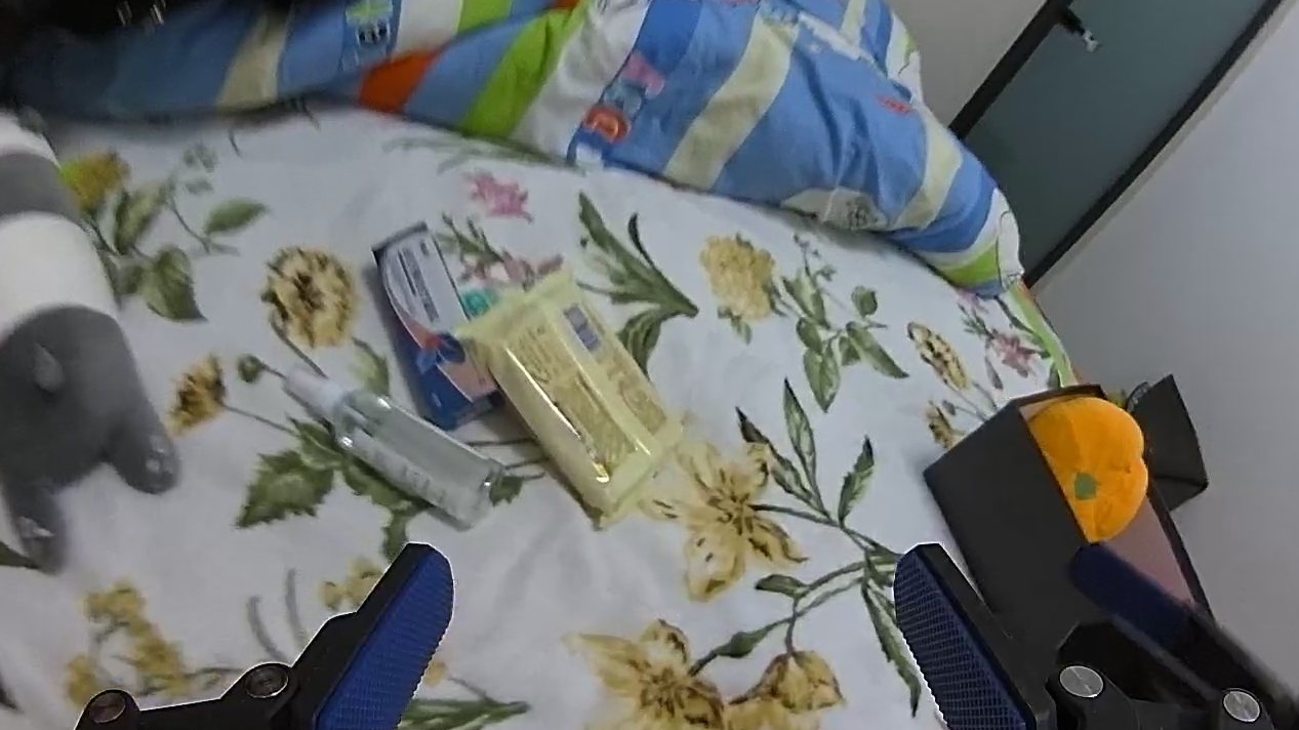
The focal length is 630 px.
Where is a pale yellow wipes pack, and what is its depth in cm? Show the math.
Pixel: (579, 391)
Edge pixels: (504, 292), (648, 482)
Apparent size = √((648 − 504)² + (482 − 292)²) = 238 px
Physical size ≈ 14.7 cm
Depth = focal length × physical size ÷ apparent size = 630 × 14.7 ÷ 238 = 38.9 cm
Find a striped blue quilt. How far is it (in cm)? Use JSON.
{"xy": [682, 27], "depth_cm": 52.0}
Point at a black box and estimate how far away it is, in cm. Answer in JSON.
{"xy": [1010, 488], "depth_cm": 44.3}
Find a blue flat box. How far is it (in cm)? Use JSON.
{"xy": [431, 319], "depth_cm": 37.3}
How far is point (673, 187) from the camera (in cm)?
61.0
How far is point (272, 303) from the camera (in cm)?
35.7
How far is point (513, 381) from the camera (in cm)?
35.4
